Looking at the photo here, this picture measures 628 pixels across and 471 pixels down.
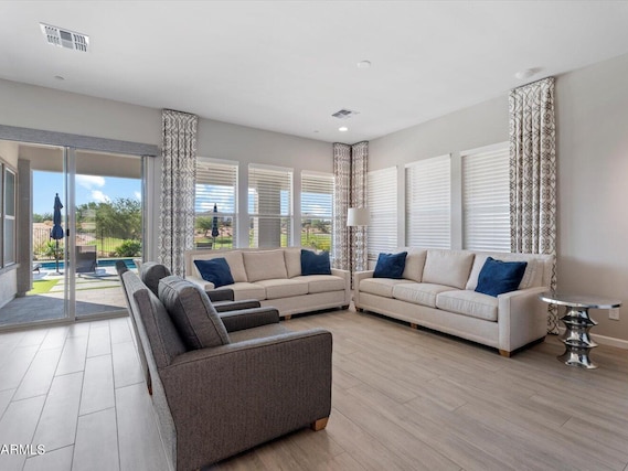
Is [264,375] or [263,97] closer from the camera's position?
[264,375]

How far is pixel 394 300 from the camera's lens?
4206 millimetres

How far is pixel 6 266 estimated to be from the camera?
4129 mm

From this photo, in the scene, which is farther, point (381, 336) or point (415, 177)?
point (415, 177)

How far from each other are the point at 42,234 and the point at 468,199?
5774 mm

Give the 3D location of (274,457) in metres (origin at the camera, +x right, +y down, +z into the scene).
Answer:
(-0.21, 1.15, 1.69)

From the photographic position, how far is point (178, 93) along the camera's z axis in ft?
13.5

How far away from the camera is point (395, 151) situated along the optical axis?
5.73 m

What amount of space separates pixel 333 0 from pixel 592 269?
3678 millimetres

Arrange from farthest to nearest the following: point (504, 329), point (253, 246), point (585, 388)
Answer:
point (253, 246) > point (504, 329) > point (585, 388)

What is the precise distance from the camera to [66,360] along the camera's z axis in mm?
2989

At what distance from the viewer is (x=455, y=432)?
74.5 inches

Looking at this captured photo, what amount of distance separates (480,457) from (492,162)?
3750 millimetres

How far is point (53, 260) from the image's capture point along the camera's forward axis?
166 inches

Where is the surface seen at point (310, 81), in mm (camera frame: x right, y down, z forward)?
(-37, -1807, 3782)

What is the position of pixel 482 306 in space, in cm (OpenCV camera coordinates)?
(170, 71, 323)

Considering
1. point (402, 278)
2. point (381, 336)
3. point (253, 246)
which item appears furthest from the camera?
point (253, 246)

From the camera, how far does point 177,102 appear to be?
440cm

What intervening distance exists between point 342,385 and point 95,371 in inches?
82.4

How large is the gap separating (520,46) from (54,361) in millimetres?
5206

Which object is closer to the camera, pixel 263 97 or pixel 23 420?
pixel 23 420

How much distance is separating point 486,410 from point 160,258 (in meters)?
4.25

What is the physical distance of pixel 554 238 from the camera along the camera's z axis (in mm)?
3650
